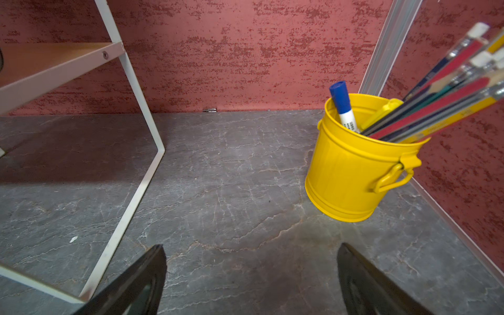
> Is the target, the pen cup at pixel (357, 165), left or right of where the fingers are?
Right.
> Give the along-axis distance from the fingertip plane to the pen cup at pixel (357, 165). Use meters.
0.086 meters.
